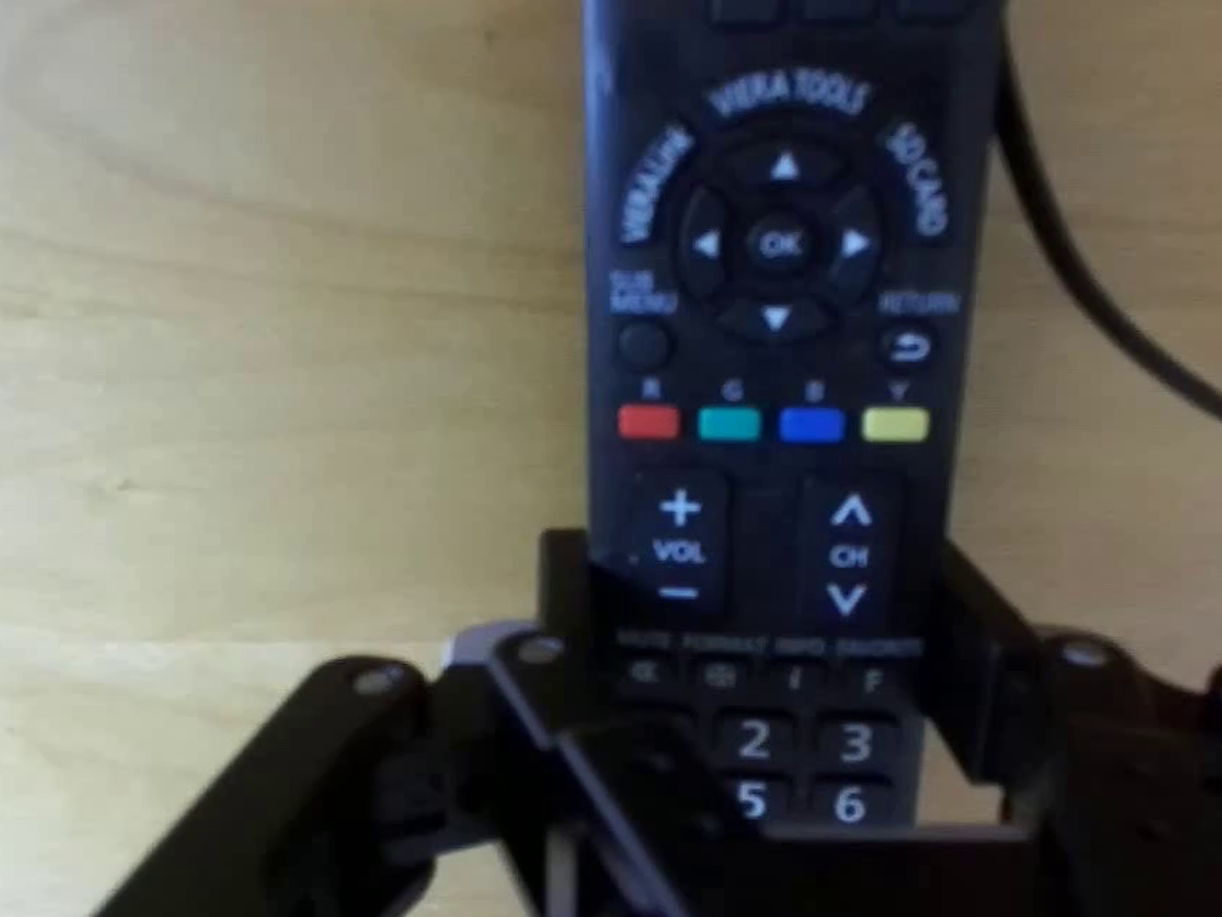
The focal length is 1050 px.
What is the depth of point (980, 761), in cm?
13.6
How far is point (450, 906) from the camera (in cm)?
21.5
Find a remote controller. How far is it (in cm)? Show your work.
Location: (792, 89)
Edge pixels: (590, 402), (959, 402)
Span in pixels = 959 − 590 = 369 px
Real span ≈ 4.6 cm
Distance = focal length × real span ÷ span in pixels = 1050 × 4.6 ÷ 369 = 13.1 cm
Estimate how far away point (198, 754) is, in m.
0.200
